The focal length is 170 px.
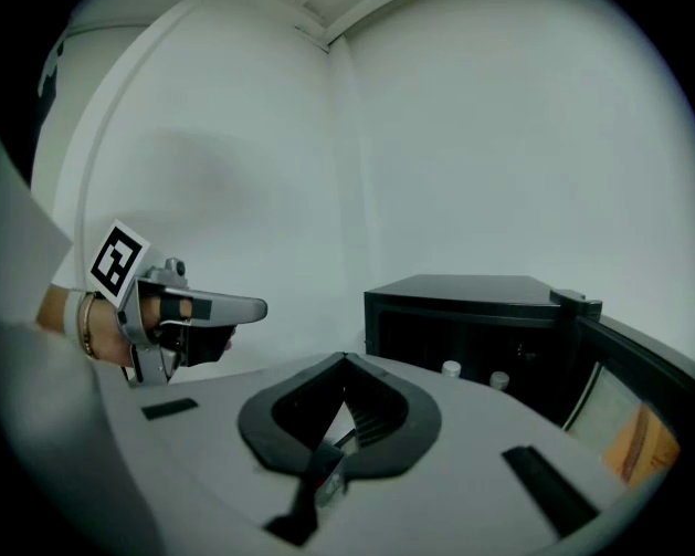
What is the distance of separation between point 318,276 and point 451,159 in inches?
26.09

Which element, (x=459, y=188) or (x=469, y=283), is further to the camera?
(x=459, y=188)

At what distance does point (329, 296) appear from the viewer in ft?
2.393

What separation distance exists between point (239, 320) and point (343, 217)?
67.4 centimetres

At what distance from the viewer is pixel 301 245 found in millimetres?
615

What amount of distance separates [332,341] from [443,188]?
765 mm

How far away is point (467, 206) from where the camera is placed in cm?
44.4

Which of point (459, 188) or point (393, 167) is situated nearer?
point (459, 188)

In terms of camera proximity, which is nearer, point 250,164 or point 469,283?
point 469,283

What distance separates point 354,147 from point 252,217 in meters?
0.554

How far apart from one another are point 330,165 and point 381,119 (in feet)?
1.037

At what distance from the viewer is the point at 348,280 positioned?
755mm

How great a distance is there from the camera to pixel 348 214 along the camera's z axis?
2.345 feet

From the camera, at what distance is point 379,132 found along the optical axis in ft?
1.924

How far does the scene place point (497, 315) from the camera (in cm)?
18.9

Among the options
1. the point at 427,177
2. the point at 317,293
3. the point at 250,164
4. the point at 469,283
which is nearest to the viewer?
the point at 469,283

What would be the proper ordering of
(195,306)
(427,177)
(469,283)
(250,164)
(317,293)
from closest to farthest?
(195,306) → (469,283) → (250,164) → (427,177) → (317,293)

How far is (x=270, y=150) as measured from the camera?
484 millimetres

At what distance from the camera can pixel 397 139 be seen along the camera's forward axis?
1.793 ft

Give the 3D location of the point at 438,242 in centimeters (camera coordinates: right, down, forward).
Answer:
(31.5, -12.2, 53.2)

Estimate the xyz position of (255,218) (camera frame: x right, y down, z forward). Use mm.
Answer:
(-297, -192, 483)

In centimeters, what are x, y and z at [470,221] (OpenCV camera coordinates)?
(39.4, -17.9, 44.9)

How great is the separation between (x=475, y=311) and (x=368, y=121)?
2.911ft
